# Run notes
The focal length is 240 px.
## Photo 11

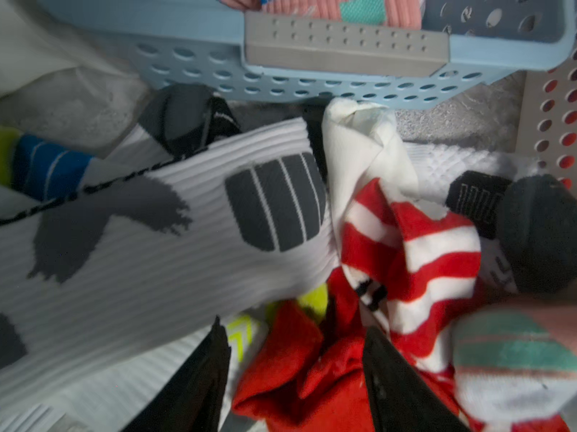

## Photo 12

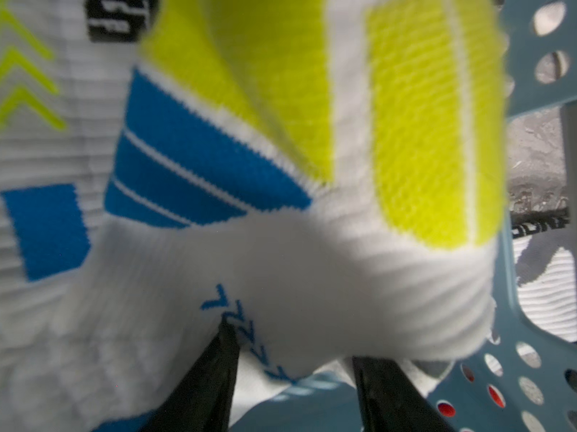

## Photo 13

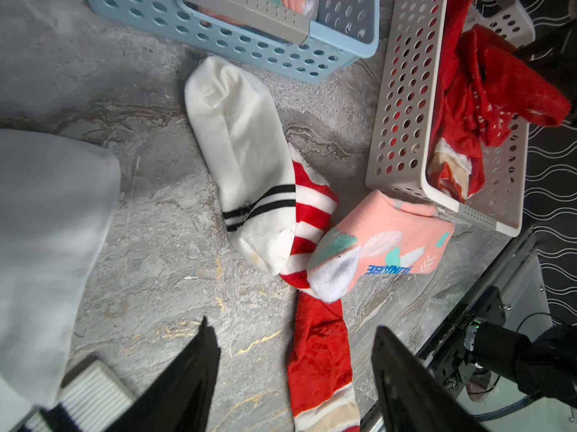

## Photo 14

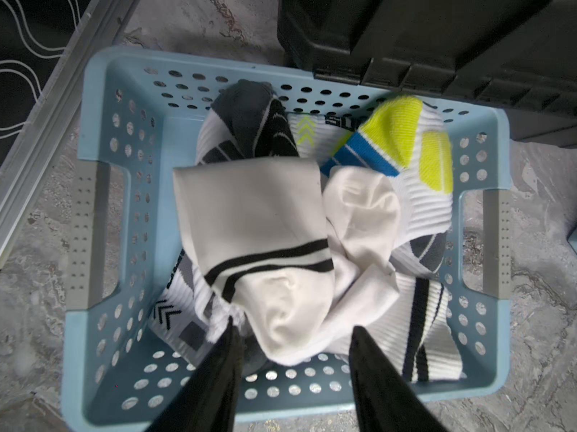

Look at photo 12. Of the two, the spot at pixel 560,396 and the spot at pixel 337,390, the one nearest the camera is the spot at pixel 560,396.
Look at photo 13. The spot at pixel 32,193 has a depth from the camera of 0.16 metres.
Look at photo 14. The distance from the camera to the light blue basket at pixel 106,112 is 0.15 metres.
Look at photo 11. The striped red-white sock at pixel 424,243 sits 0.12 metres from the camera.
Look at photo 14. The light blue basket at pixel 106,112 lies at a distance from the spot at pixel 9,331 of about 0.20 metres.
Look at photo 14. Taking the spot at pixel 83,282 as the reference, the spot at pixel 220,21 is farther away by 0.09 metres.
